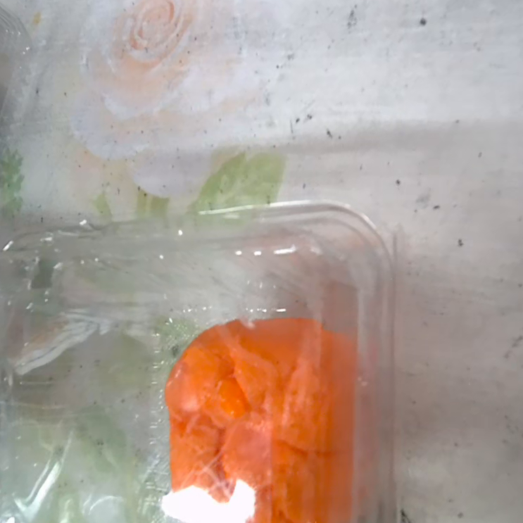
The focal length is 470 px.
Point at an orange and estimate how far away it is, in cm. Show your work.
Position in the image: (261, 383)
Endpoints: (170, 433), (351, 433)
Span in the image = 351 - 170 = 181 px
Physical span ≈ 5.4 cm
Distance from the camera = focal length * physical span / span in the image = 470 * 5.4 / 181 = 14.0 cm
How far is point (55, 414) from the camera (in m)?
0.214
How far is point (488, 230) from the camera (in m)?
0.147
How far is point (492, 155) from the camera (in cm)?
14.8
